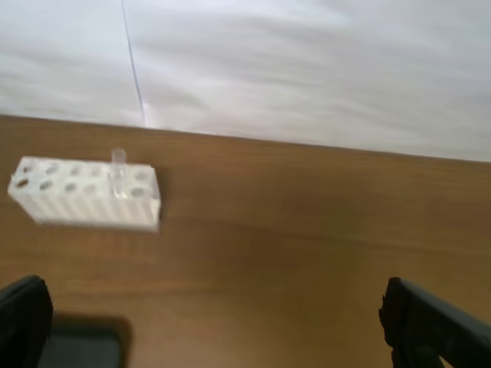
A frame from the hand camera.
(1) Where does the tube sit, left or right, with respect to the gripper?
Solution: Left.
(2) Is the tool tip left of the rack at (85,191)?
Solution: No.
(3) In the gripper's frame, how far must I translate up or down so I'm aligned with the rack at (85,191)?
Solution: 5 inches down.
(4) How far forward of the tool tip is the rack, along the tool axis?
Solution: Roughly 12 inches.
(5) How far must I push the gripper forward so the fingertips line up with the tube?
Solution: Roughly 13 inches.
